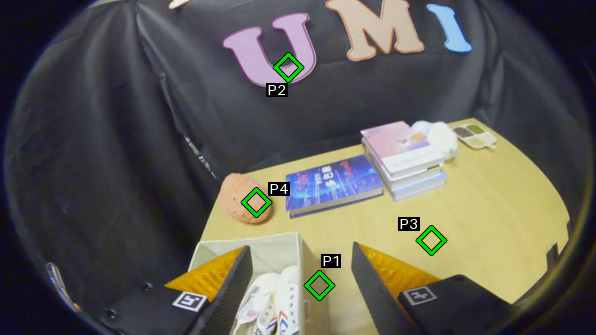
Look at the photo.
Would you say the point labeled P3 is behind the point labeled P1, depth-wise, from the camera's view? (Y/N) Y
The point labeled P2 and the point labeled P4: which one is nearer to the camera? point labeled P4
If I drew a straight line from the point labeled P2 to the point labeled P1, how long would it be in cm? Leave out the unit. 74.8
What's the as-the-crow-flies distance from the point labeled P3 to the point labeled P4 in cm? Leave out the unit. 43.9
